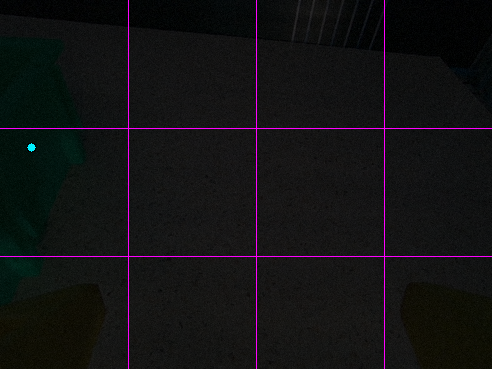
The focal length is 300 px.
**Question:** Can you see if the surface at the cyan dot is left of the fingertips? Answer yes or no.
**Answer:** yes

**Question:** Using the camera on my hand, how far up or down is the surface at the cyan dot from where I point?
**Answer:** 1.9 cm up

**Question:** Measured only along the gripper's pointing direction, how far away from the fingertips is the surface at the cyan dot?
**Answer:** approximately 8.9 cm

